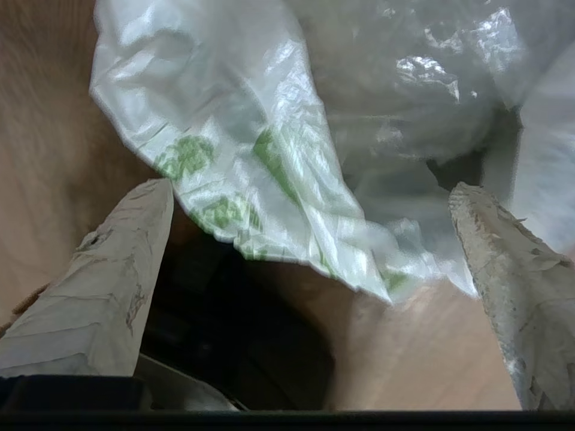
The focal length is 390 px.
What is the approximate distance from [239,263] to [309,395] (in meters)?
0.22

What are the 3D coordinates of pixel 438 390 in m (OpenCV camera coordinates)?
(0.253, 0.295, 0.650)

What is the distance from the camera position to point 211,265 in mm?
561

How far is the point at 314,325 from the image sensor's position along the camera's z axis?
0.68 meters

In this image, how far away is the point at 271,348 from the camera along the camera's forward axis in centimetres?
53.0

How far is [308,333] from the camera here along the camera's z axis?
659mm

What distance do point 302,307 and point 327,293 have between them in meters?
0.07

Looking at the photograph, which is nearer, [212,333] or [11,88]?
[212,333]

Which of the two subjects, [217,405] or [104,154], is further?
[104,154]

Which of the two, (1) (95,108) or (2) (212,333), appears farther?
(1) (95,108)

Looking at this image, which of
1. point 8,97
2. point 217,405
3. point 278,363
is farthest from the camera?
point 8,97

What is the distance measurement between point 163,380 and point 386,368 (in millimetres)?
400

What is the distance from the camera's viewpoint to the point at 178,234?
0.63 meters

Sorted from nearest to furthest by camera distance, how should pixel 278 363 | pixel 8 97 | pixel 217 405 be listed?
pixel 217 405 < pixel 278 363 < pixel 8 97

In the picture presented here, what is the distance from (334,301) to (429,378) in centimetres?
20.7

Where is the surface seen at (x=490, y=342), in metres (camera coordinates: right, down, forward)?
(0.290, 0.182, 0.557)

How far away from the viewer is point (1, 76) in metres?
0.63

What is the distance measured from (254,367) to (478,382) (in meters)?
0.37

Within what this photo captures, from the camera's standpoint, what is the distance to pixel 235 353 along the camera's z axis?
461 millimetres

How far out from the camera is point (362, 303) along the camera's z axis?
60.4 cm

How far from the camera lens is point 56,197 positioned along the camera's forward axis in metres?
0.74

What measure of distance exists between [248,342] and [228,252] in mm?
150

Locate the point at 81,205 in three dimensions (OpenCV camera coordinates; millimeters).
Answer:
(-391, -19, 723)
